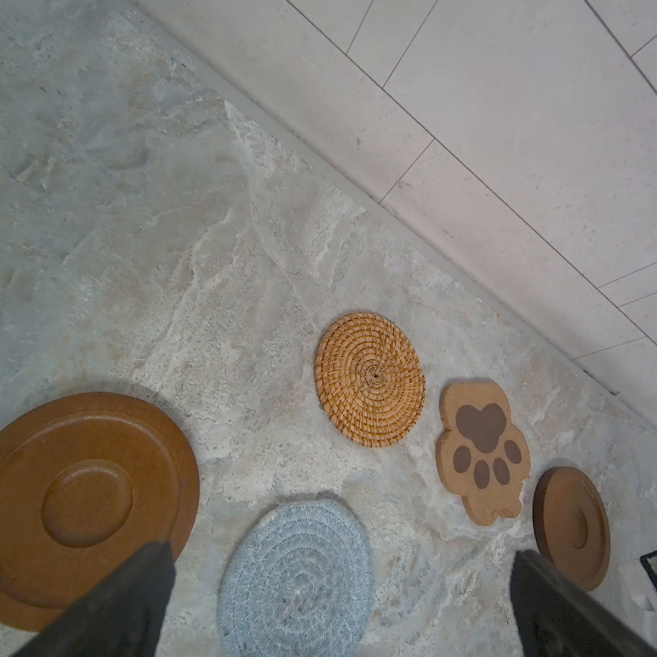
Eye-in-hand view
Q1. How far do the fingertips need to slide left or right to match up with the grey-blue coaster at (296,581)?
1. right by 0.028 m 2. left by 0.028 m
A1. 2.

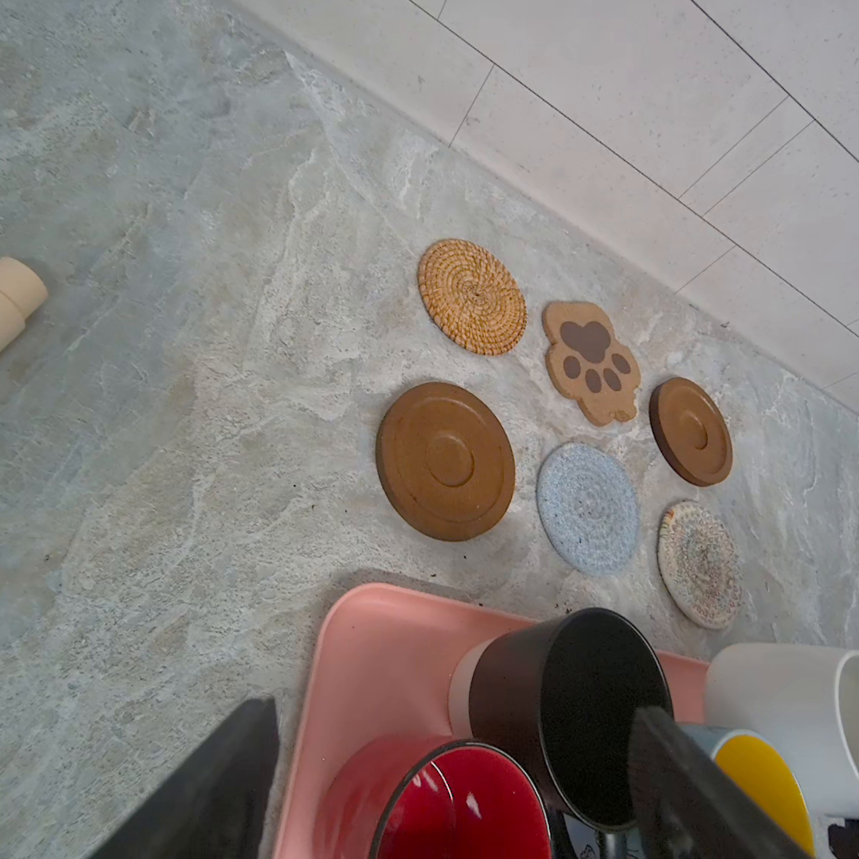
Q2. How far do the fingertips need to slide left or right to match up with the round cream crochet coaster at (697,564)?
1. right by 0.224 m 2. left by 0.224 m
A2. 1.

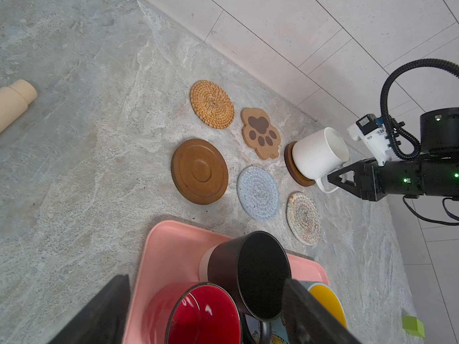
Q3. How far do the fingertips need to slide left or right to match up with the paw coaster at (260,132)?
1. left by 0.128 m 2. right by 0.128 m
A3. 2.

